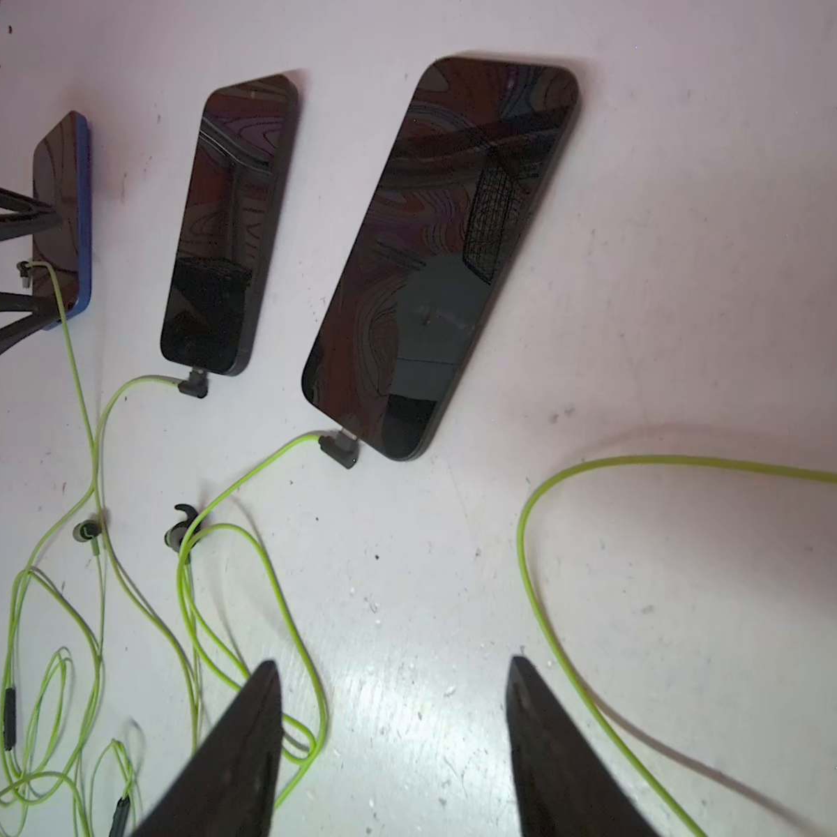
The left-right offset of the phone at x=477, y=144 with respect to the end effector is 1.2 in to the right.
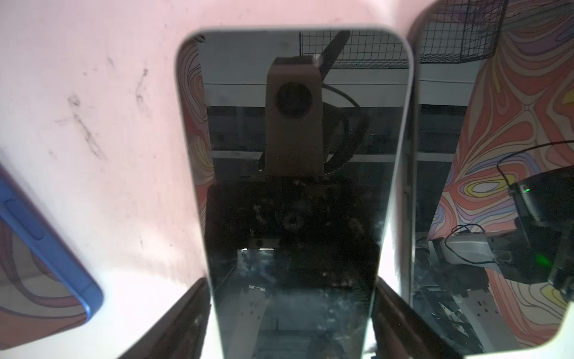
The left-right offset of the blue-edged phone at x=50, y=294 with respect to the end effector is 4.2 in to the left.
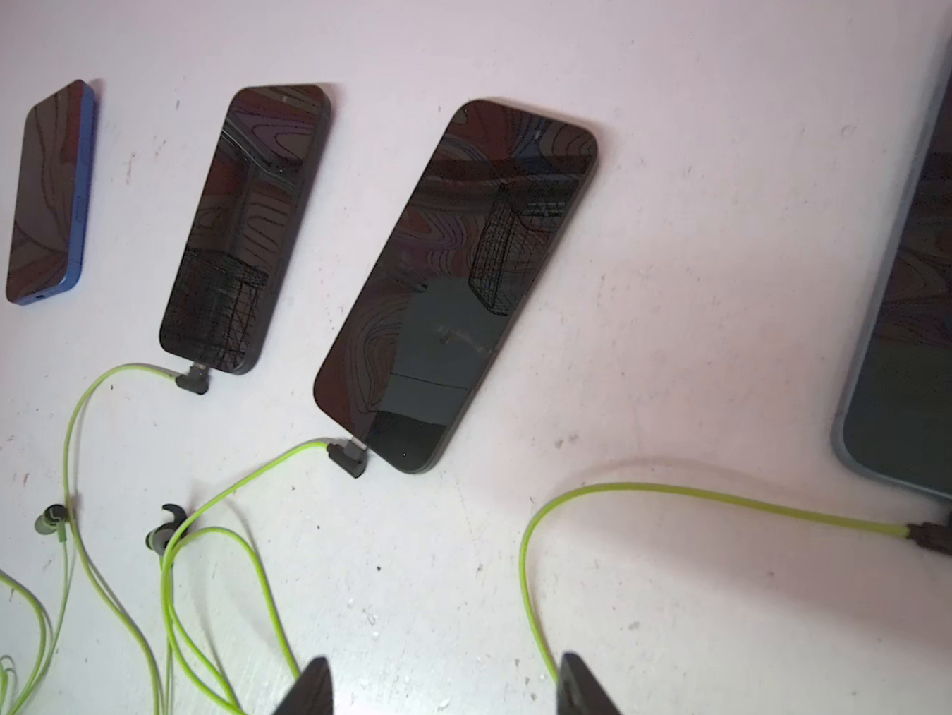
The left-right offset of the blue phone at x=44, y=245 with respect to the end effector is 11.2 in to the left.
